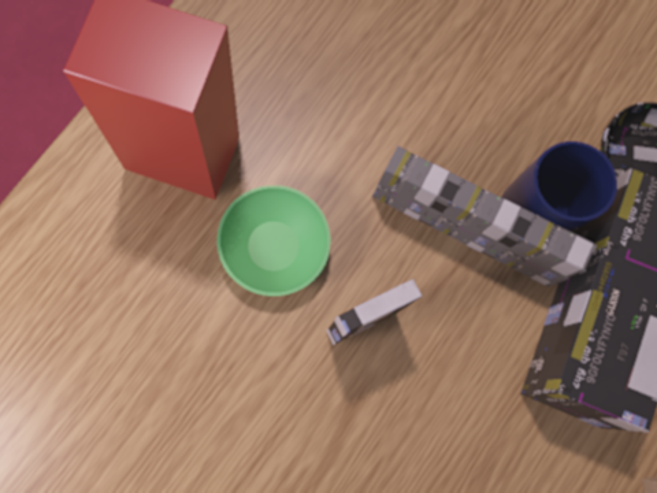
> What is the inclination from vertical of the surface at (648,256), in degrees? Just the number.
90
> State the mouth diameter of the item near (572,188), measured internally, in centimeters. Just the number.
7.3
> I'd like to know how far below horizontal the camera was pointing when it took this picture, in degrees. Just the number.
77
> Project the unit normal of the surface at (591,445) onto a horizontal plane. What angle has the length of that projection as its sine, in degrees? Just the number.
0
